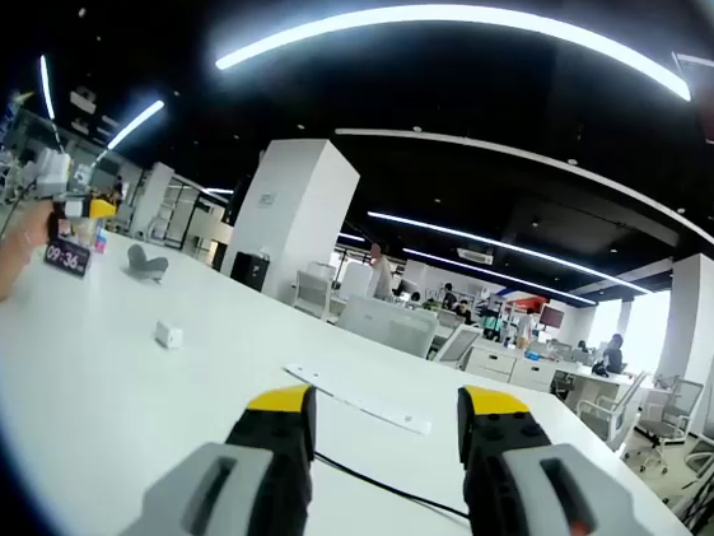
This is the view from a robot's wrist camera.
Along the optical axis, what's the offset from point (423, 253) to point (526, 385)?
-3.19 meters.
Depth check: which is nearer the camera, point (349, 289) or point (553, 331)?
Point (349, 289).
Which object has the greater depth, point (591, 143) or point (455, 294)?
Point (455, 294).
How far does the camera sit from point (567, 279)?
4.29 meters.
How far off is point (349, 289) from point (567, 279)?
4.65 meters.
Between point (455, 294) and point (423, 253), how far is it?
0.99 meters.
